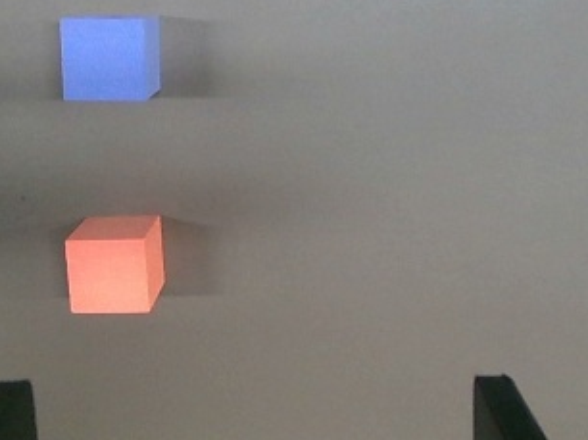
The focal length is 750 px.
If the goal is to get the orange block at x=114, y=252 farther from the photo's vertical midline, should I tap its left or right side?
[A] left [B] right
B

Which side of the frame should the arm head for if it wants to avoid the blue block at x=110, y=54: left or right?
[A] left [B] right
B

